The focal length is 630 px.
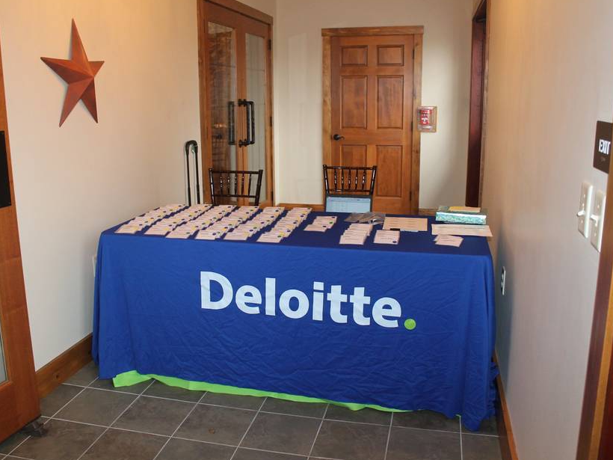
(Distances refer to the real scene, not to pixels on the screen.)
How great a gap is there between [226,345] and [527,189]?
5.13ft

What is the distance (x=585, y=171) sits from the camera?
1.47m

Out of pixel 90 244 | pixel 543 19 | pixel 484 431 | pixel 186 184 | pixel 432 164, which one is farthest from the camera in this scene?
pixel 432 164

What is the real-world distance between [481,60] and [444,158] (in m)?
1.09

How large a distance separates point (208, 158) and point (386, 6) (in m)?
2.98

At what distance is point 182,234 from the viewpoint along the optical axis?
3.11 m

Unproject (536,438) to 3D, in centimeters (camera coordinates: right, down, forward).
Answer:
(71, 64, 197)

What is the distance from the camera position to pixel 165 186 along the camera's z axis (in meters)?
4.43

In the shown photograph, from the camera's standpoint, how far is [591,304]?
4.46 ft

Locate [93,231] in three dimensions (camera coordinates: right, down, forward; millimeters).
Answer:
(-1207, 9, 3526)

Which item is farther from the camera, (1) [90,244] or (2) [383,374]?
(1) [90,244]

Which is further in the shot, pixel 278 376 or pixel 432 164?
pixel 432 164

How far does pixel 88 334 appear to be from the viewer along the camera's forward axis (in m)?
3.55

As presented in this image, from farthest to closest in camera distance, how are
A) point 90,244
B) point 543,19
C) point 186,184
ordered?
point 186,184 → point 90,244 → point 543,19

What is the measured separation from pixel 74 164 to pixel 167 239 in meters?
0.75

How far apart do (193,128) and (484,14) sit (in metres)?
2.87

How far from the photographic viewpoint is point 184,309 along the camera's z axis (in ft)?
10.1

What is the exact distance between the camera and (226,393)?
3.18 meters

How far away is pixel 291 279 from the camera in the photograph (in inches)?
115

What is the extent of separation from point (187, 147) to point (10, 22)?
1.98 m

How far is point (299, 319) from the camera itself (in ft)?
9.69

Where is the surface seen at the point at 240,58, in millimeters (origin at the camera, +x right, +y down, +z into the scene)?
(-627, -1619, 5944)
